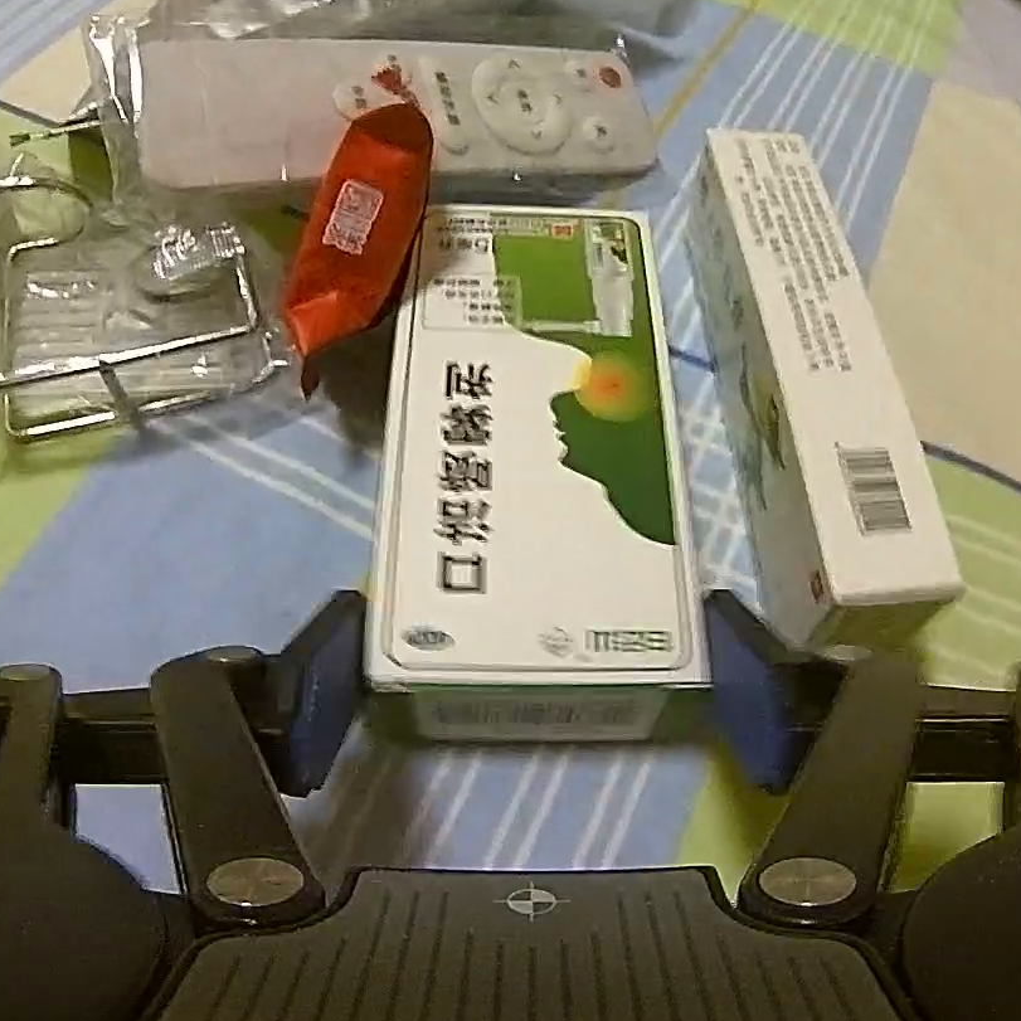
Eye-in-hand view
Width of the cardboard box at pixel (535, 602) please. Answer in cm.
5.4 centimeters

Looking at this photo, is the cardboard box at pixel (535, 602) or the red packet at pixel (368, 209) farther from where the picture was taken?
The red packet

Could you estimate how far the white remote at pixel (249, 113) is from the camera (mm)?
200 millimeters

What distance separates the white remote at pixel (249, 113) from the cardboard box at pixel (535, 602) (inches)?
5.0 inches

